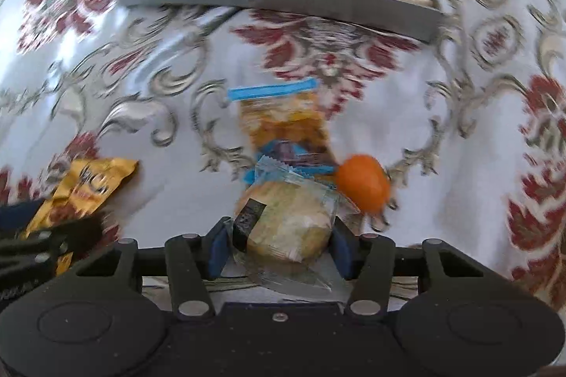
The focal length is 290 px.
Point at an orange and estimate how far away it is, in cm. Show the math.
Location: (362, 179)
Opposite edges: (343, 162), (387, 201)
Span in the image = √((387 − 343)² + (201 − 162)²) = 59 px
Actual span ≈ 3.5 cm
Distance from the camera = focal length × actual span ÷ span in the image = 290 × 3.5 ÷ 59 = 17.2 cm
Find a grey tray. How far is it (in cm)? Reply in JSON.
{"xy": [380, 12], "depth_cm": 23.5}
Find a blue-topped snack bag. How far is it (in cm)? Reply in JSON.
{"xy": [282, 118], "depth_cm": 21.5}
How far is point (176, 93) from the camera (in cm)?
21.7
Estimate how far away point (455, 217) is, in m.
0.155
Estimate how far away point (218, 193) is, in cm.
18.9
